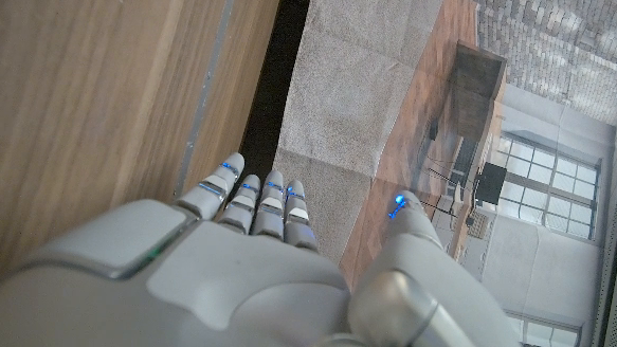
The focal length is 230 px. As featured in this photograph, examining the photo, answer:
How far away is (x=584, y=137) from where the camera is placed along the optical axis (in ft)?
1.707

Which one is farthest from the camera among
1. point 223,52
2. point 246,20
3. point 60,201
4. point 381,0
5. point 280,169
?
point 381,0

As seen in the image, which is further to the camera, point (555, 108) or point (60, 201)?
point (555, 108)

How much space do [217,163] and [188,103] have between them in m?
0.139

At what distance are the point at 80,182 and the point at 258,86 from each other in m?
0.385

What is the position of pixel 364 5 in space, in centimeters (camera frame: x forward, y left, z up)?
(45.9, -10.9, 29.9)

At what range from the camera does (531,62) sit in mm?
505

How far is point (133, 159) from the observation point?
14.4 cm

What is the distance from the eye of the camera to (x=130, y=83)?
12.6cm

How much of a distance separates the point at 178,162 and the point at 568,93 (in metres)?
0.776

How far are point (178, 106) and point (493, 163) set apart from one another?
581 millimetres

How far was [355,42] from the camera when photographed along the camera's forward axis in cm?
45.5

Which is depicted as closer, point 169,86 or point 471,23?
point 169,86

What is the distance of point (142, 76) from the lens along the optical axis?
0.134 metres

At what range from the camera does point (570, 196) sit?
513mm

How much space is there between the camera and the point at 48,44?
0.083 m

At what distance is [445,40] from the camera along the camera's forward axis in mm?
479

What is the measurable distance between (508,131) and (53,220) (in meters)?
0.673

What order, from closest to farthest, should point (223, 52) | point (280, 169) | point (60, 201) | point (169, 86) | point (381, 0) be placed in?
point (60, 201)
point (169, 86)
point (223, 52)
point (280, 169)
point (381, 0)

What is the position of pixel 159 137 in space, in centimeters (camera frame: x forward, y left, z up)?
(16.6, 10.4, 2.3)

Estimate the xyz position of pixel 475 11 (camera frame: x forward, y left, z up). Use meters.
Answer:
(0.490, -0.349, 0.313)

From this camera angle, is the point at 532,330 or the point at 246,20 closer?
the point at 246,20

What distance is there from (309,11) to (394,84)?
0.205 meters
